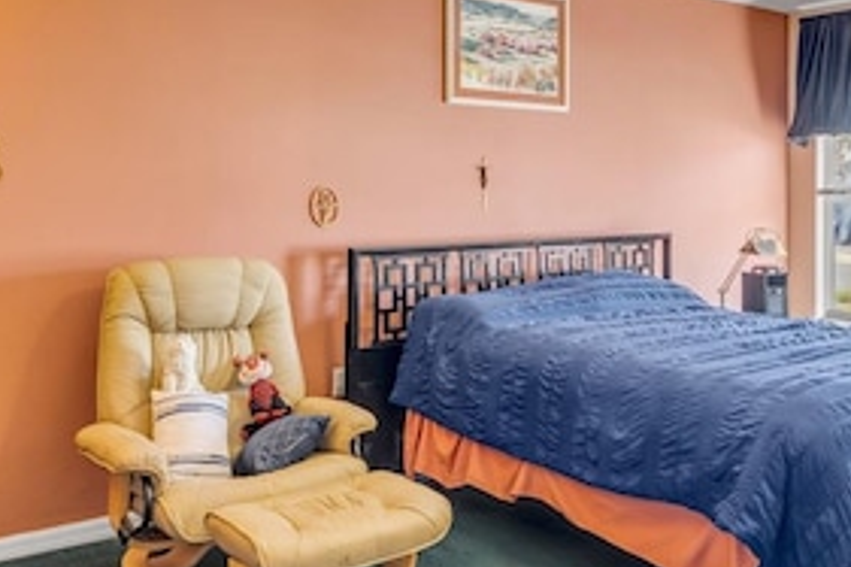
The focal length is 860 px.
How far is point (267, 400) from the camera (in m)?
3.16
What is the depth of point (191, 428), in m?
2.90
